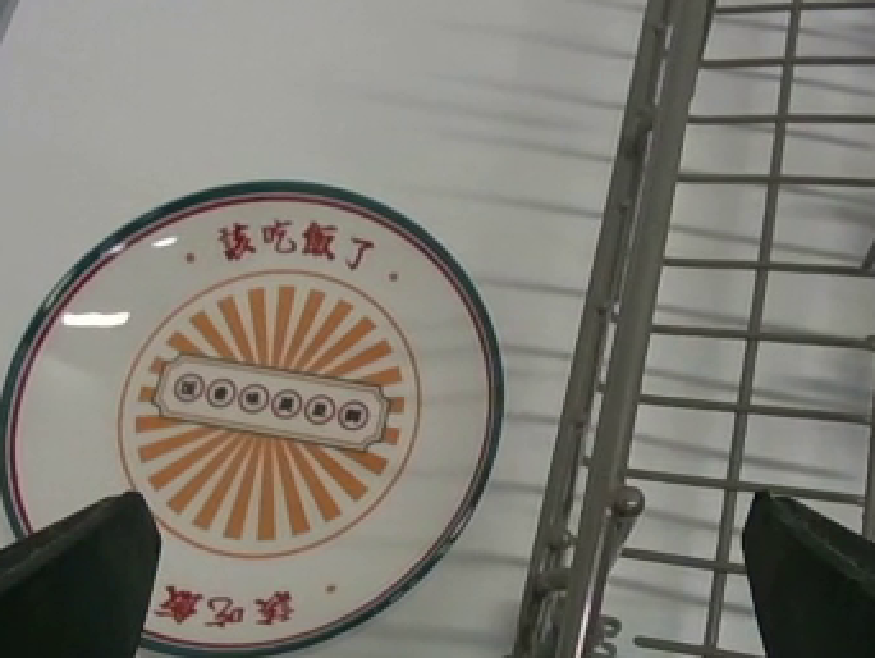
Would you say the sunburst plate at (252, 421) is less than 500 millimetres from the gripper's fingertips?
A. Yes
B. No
A.
